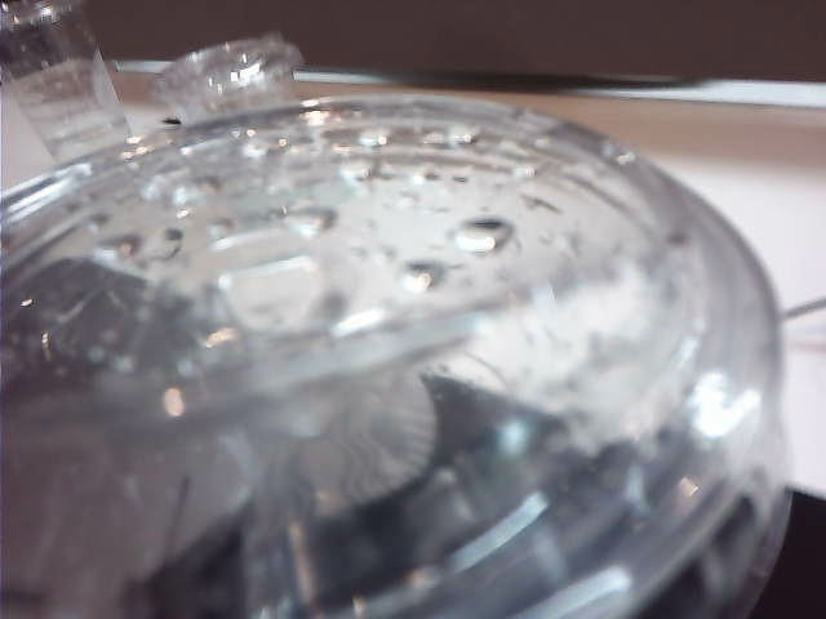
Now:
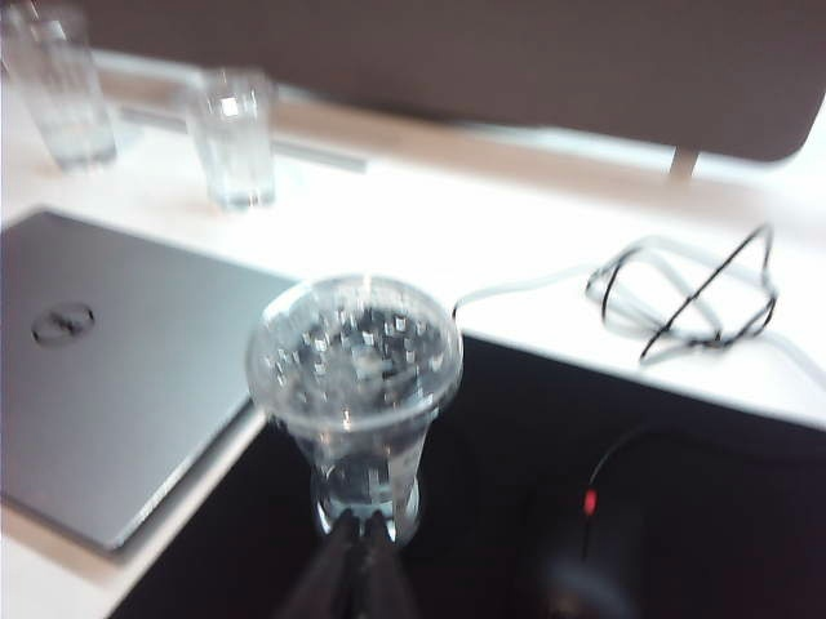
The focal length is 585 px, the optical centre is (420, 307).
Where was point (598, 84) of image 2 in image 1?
out of view
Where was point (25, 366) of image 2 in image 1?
out of view
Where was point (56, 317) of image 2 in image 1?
out of view
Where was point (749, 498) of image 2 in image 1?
out of view
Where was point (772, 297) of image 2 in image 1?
out of view
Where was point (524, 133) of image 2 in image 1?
[680, 88]
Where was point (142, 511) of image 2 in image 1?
out of view
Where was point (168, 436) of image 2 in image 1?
out of view
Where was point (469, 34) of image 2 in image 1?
out of view
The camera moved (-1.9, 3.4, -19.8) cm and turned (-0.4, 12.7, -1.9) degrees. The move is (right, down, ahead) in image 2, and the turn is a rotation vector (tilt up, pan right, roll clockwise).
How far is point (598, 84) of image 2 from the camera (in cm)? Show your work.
Same point in image 1: out of view, so can't triangulate
Estimated depth ≈ 61.4 cm
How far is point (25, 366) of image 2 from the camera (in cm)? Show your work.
Same point in image 1: out of view, so can't triangulate
Estimated depth ≈ 39.4 cm
